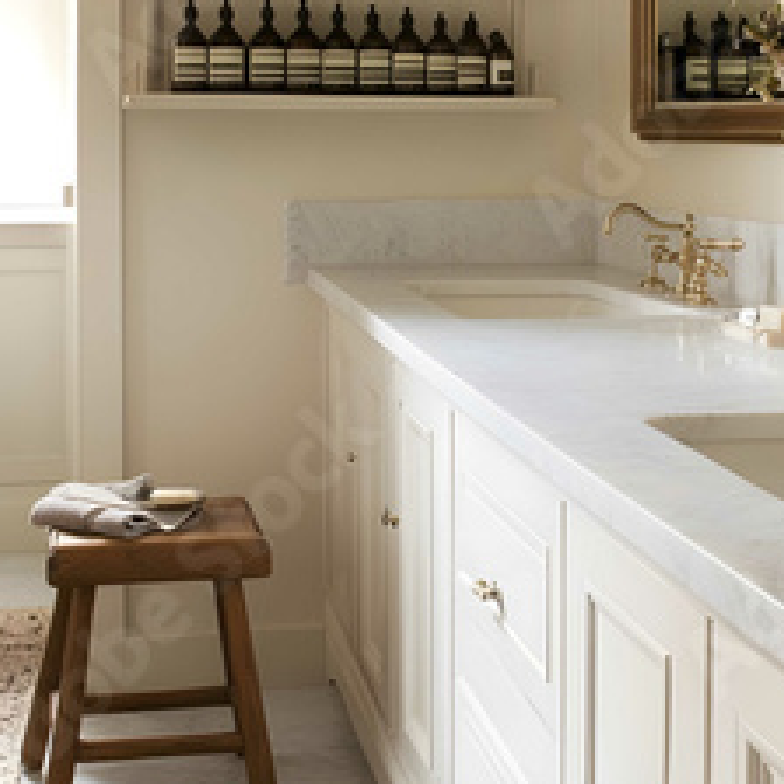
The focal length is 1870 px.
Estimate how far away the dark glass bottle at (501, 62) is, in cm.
379.9
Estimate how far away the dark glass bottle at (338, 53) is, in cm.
370.7
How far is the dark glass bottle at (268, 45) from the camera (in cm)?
367.0
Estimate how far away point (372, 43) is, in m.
3.729
